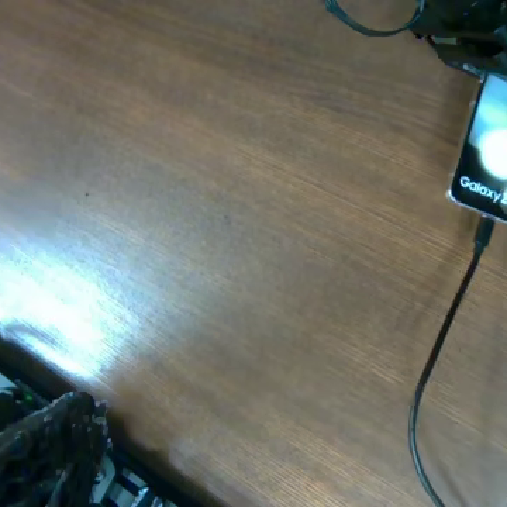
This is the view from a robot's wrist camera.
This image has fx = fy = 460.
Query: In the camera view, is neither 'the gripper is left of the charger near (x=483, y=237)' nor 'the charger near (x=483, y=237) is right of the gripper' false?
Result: Yes
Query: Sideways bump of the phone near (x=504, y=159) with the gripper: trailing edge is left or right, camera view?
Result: Left
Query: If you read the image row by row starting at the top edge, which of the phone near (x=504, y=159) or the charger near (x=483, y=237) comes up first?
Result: The phone
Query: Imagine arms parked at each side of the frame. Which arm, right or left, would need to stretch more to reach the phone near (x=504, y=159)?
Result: Left
